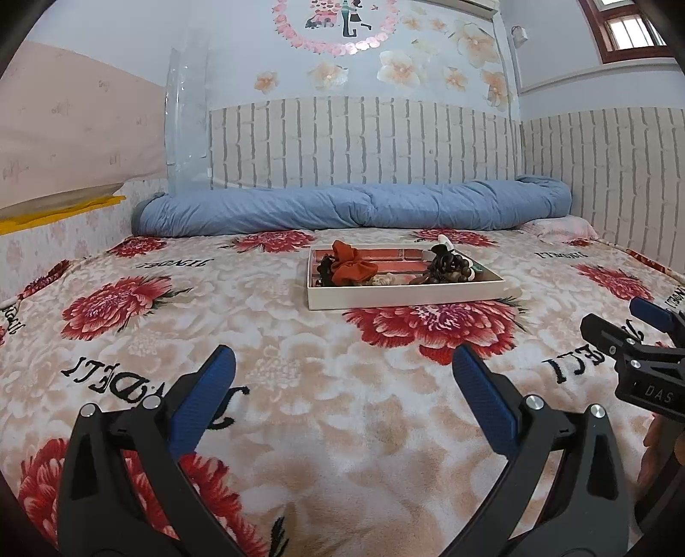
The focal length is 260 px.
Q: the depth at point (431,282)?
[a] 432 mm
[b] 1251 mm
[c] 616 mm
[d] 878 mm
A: [a] 432 mm
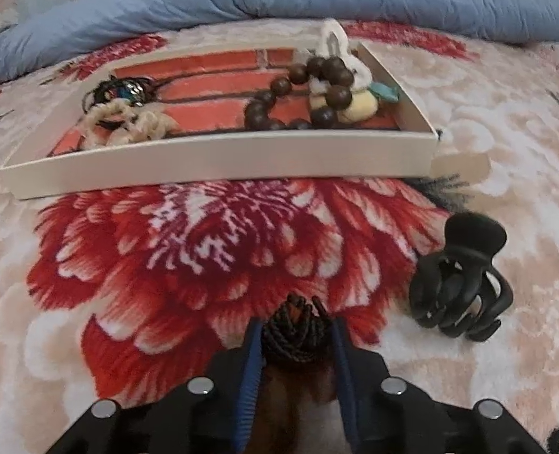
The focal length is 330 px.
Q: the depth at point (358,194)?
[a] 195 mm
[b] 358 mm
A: [a] 195 mm
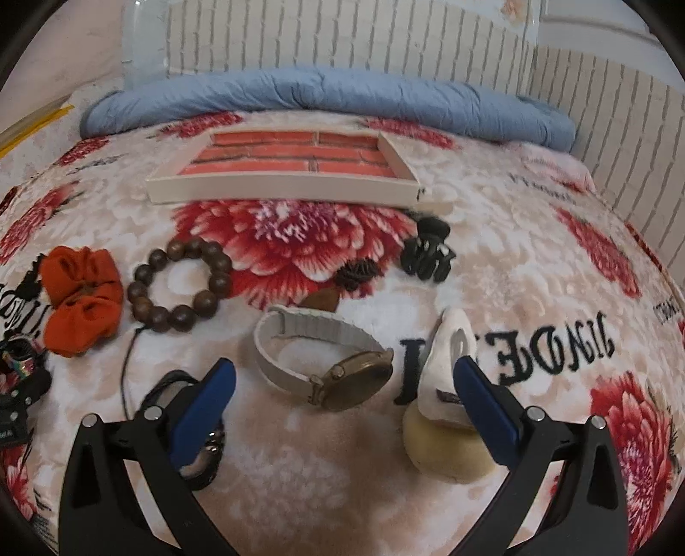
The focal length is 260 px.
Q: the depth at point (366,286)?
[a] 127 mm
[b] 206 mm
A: [b] 206 mm
